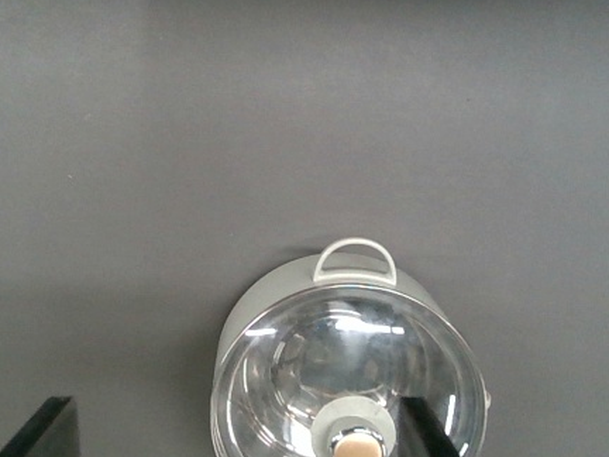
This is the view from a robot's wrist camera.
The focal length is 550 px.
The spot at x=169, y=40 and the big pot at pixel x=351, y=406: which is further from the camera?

The more distant is the spot at x=169, y=40.

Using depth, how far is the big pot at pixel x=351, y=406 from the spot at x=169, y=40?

roughly 390 mm

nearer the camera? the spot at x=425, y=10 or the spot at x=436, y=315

The spot at x=436, y=315, by the look of it.

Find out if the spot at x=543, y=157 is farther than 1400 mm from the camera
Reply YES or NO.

NO.

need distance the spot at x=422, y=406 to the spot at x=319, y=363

Around 454 mm, point to point.

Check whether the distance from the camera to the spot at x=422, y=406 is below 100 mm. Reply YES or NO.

NO.

